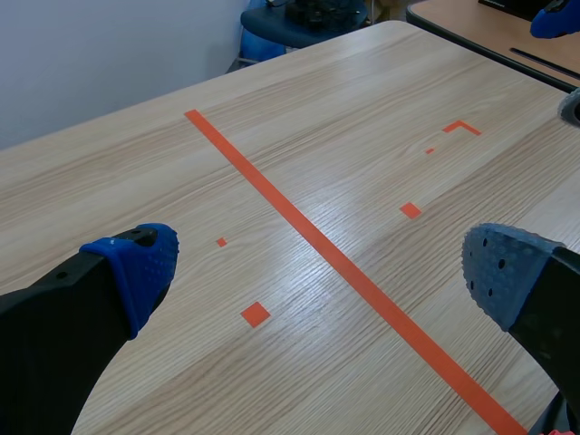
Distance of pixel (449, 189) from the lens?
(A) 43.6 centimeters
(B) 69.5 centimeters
A
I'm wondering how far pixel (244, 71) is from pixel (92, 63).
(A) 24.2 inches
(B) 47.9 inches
A
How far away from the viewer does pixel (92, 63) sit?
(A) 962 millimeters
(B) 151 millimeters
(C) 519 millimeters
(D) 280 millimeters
A
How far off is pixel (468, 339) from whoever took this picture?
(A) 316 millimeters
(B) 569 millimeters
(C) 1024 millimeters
A
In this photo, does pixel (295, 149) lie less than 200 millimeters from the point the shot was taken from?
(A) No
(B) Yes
A
